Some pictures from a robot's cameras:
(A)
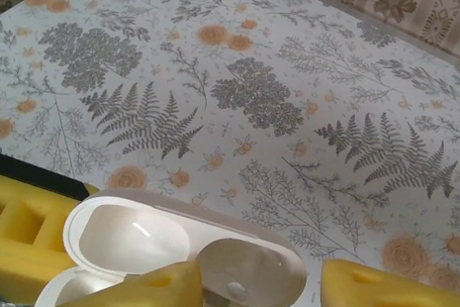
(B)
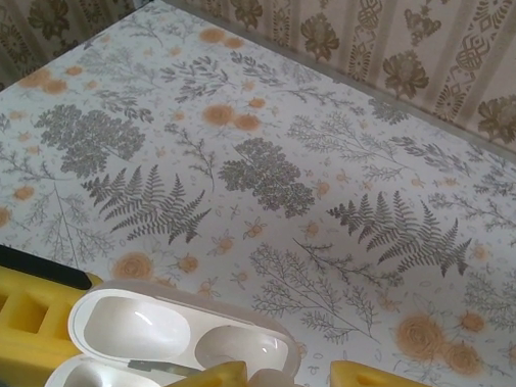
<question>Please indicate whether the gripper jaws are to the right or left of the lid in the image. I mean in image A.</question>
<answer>right</answer>
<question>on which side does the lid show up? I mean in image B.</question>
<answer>left</answer>
